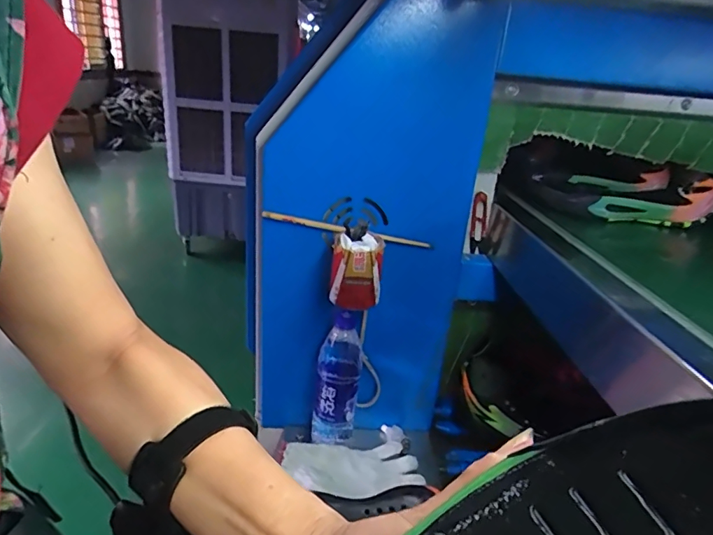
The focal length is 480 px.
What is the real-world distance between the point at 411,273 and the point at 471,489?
53.8 centimetres

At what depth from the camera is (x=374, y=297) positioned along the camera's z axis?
620 mm

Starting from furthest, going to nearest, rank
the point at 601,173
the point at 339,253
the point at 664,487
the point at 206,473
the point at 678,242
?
the point at 601,173 > the point at 678,242 > the point at 339,253 > the point at 206,473 > the point at 664,487

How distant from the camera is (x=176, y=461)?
283 mm

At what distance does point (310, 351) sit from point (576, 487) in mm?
548

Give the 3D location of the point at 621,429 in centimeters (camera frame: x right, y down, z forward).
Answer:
(10.4, 6.4, 18.9)

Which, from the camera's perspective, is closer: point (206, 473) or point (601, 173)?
point (206, 473)

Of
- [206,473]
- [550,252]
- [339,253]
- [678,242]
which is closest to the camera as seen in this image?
[206,473]

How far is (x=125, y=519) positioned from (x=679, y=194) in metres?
0.741

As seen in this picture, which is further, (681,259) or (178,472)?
(681,259)

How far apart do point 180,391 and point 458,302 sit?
0.481 metres

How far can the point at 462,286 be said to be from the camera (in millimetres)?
697

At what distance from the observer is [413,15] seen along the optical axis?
55.8 cm

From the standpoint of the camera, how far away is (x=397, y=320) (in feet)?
2.492

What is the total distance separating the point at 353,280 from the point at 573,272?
256mm

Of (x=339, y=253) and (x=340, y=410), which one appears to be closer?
(x=339, y=253)

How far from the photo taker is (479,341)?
804 mm

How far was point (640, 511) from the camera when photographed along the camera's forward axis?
17.7 cm

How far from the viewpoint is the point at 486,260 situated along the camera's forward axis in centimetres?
69.1

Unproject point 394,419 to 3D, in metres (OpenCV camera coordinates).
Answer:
(0.062, 0.246, 0.776)

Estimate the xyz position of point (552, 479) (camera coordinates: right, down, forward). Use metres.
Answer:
(0.081, 0.087, 0.197)

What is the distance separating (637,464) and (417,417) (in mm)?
611

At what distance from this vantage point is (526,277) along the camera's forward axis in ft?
1.865
